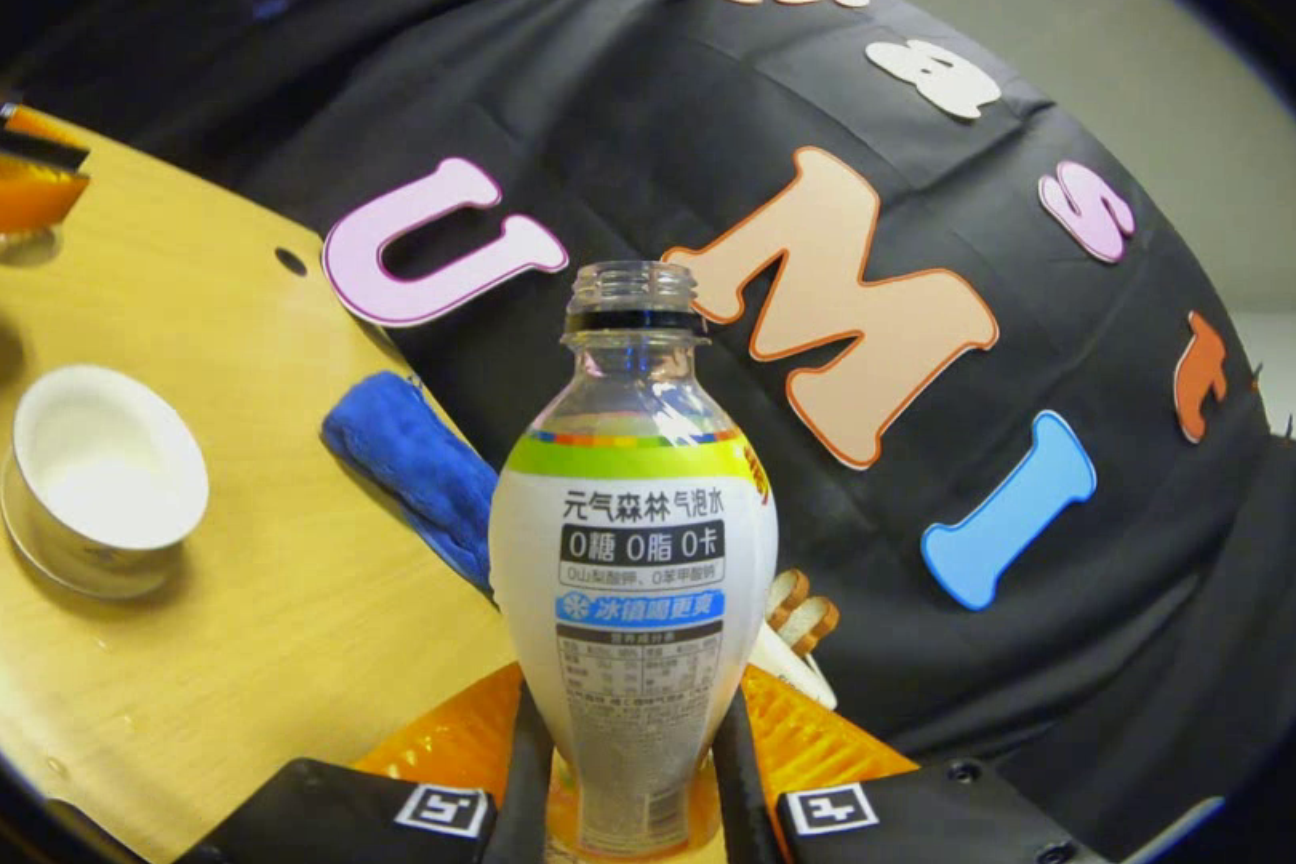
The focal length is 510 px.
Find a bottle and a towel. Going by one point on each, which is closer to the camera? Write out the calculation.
Bottle: pixel (632, 524), depth ≈ 8.0 cm
Towel: pixel (384, 432), depth ≈ 37.0 cm
Depths: 8.0 < 37.0
Answer: bottle
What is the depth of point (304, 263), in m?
0.59
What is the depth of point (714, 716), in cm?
9.4
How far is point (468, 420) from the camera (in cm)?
67.0
